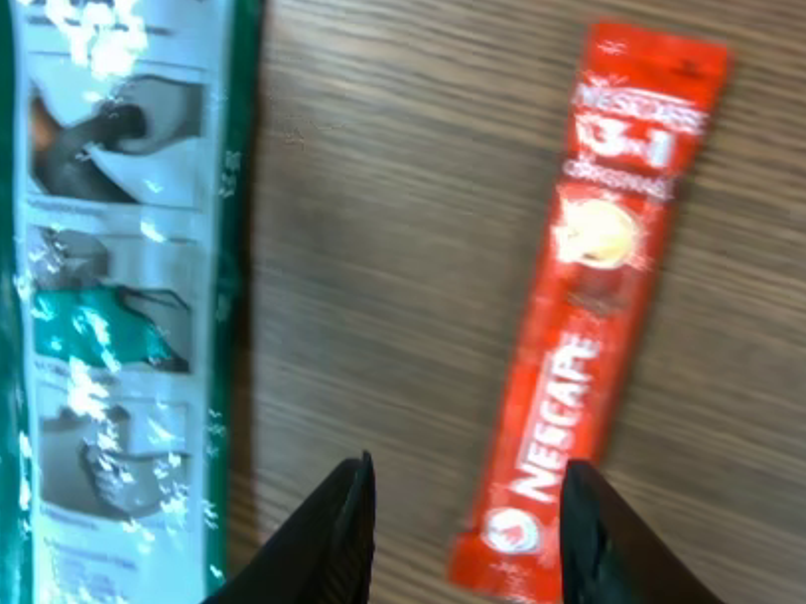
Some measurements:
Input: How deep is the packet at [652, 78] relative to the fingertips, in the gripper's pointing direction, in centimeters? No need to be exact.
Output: Something like 8 centimeters.
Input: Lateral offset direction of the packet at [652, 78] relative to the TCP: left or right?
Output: Right for the packet at [652, 78].
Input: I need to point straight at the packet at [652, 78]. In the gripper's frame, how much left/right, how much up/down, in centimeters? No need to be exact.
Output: Move 4 centimeters to the right and 5 centimeters up.
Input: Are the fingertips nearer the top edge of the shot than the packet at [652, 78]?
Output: No.
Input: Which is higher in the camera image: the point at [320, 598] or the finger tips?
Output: The finger tips are higher in the camera image.
